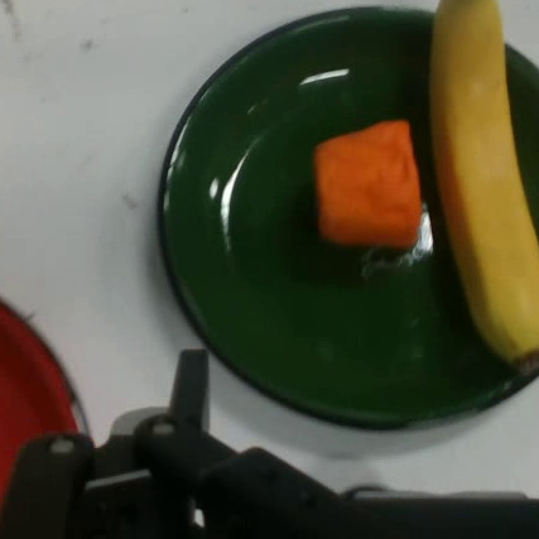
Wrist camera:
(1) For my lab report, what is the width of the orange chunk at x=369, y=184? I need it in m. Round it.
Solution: 0.05 m
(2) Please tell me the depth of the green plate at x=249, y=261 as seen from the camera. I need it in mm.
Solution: 401 mm
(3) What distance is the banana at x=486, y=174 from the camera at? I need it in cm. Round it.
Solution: 37 cm
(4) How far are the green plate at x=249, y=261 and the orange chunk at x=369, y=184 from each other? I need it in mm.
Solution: 81 mm
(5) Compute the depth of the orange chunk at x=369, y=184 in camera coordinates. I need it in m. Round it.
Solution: 0.36 m
